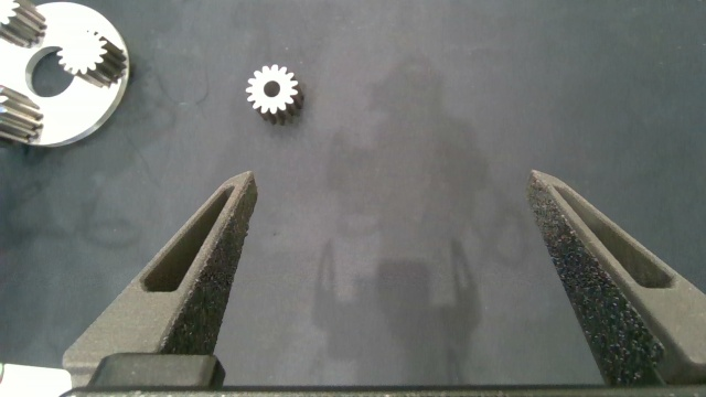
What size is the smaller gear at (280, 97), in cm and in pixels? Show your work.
True size: about 4.7 cm
Edge pixels: (255, 72), (297, 114)
Size in pixels = sqrt((297 - 255)^2 + (114 - 72)^2) = 59 px
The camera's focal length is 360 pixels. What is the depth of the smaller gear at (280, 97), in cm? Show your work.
Distance = focal length * true size / size in pixels = 360 * 4.7 / 59 = 28.7 cm
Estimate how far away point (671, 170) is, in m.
0.28
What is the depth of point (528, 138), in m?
0.29
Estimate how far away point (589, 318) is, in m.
0.09
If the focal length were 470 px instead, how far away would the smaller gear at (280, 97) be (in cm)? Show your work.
Distance = focal length * true size / size in pixels = 470 * 4.7 / 59 = 37.4 cm
